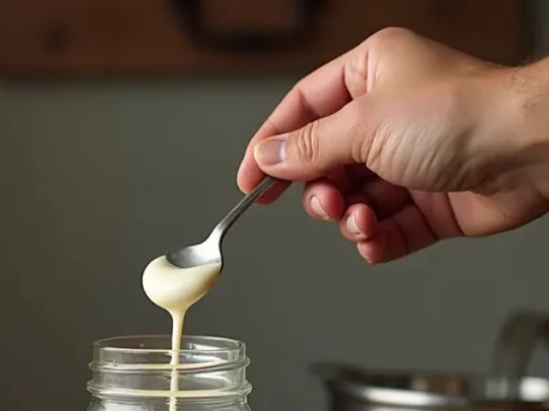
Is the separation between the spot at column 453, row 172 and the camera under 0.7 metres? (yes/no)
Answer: No
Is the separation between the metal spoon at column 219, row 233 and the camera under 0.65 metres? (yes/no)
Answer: No
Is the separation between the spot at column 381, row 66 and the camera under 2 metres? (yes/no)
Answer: Yes
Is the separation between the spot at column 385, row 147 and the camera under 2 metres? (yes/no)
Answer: Yes
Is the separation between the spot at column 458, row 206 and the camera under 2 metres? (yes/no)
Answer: Yes
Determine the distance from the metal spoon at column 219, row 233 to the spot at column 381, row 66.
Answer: About 14.2 centimetres
